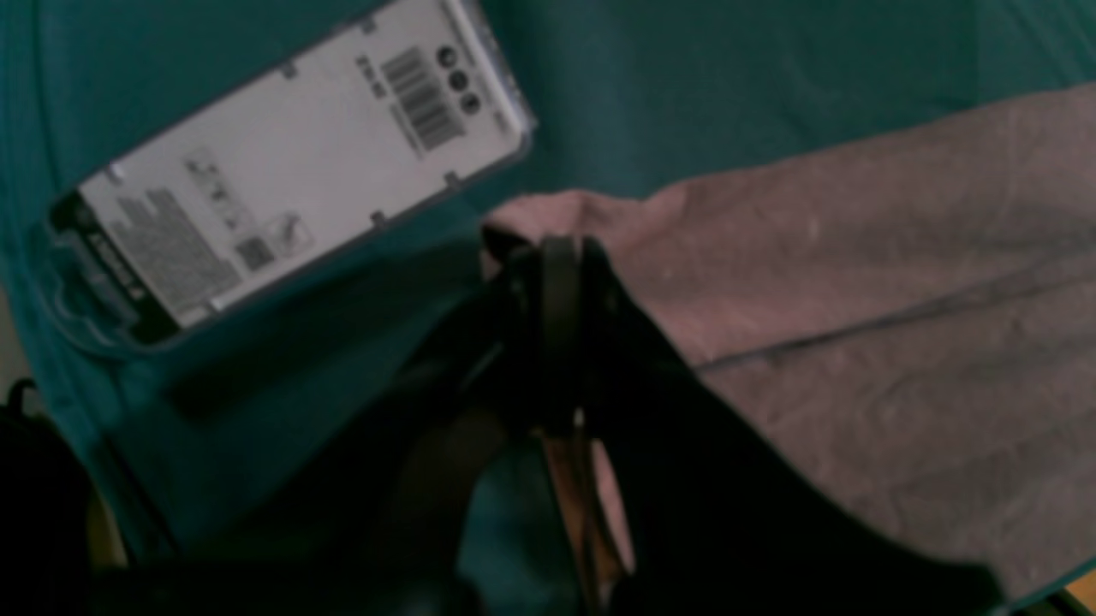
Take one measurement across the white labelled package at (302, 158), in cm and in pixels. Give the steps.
Physical size ≈ 12.4 cm
Edge pixels: (81, 275), (502, 54)
Size in pixels = √((502 − 81)² + (275 − 54)²) = 475 px
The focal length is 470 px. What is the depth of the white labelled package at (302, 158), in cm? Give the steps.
Distance = focal length × physical size ÷ size in pixels = 470 × 12.4 ÷ 475 = 12.3 cm
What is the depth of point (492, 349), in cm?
7.8
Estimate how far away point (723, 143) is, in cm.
14.9
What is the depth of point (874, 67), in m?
0.149
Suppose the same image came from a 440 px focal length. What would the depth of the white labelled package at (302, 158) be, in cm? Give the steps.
Distance = focal length × physical size ÷ size in pixels = 440 × 12.4 ÷ 475 = 11.5 cm
